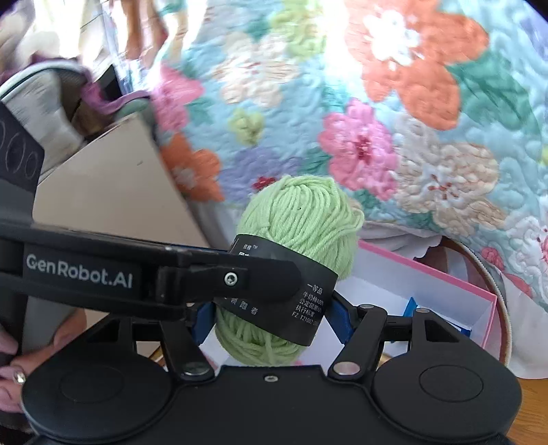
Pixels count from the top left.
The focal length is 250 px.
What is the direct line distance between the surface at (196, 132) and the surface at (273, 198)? 32.8 cm.
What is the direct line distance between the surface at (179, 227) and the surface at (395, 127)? 37.5 cm.
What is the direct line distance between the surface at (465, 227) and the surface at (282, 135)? 30.1 cm.
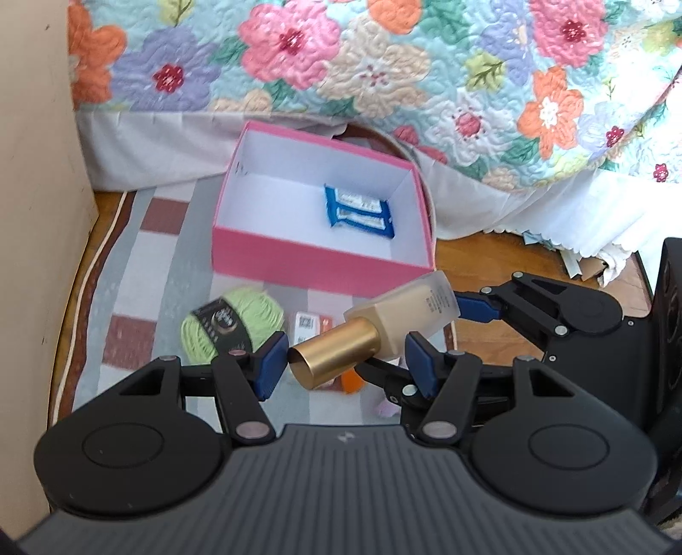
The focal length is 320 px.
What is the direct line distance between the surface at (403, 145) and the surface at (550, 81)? 29.3 cm.
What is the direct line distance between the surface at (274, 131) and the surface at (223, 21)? 19.3 cm.
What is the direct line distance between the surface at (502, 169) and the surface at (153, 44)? 55.5 cm.
